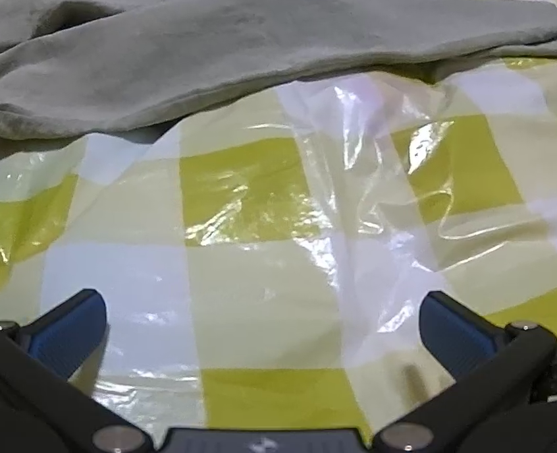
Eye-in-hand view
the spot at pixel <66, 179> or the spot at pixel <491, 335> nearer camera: The spot at pixel <491, 335>.
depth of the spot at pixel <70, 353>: 0.112 metres.
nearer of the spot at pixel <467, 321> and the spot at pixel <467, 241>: The spot at pixel <467, 321>.
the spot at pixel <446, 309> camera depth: 0.121 metres.
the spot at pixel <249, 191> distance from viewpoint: 0.218 metres.
